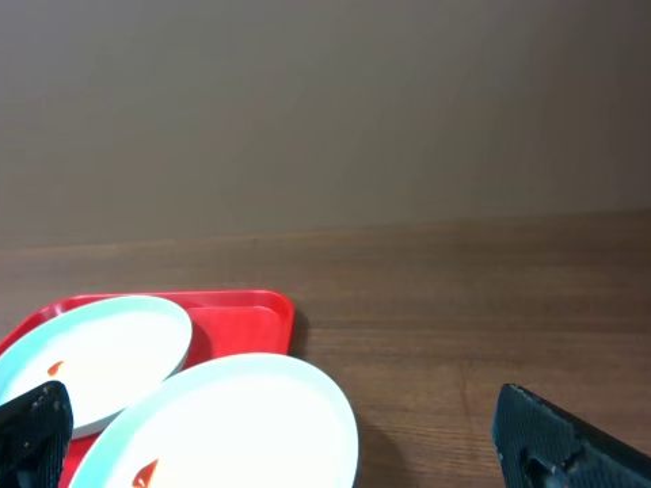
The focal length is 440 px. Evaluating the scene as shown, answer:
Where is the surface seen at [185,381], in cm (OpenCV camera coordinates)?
(-11.0, 10.7, 33.4)

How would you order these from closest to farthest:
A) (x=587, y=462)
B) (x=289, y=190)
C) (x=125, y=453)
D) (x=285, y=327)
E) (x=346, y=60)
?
(x=587, y=462) → (x=125, y=453) → (x=285, y=327) → (x=346, y=60) → (x=289, y=190)

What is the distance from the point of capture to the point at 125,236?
0.650 m

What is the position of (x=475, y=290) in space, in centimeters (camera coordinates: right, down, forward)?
(15.1, 4.8, 46.5)

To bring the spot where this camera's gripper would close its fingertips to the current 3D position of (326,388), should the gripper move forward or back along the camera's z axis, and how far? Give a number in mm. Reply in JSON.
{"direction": "forward", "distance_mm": 210}

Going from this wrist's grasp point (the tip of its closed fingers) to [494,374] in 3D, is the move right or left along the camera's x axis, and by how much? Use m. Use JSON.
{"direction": "right", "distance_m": 0.140}

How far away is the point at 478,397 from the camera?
0.336 meters

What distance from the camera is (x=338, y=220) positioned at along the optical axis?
2.056 feet

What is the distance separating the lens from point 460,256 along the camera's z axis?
529 millimetres

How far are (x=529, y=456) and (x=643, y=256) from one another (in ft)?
1.667

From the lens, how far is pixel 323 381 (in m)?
0.309

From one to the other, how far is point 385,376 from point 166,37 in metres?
0.466

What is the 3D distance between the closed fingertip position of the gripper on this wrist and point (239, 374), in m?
0.261

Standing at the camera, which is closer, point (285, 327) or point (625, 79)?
point (285, 327)

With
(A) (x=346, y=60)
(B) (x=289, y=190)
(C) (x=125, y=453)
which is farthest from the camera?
(B) (x=289, y=190)

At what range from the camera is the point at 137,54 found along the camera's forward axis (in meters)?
0.533

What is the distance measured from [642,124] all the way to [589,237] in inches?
6.02

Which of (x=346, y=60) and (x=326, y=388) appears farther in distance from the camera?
(x=346, y=60)

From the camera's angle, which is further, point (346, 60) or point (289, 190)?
point (289, 190)

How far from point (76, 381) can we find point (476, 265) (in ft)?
1.399

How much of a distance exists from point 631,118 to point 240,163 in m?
0.482

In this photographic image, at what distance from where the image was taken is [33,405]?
0.076 meters

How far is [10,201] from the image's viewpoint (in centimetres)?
63.0

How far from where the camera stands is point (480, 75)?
53.9 centimetres

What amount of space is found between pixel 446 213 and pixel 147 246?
0.433 meters

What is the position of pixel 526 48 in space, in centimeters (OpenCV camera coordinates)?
(22.9, -22.5, 52.5)

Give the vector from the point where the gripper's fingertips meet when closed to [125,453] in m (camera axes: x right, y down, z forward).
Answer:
(-0.130, 0.112, 0.198)
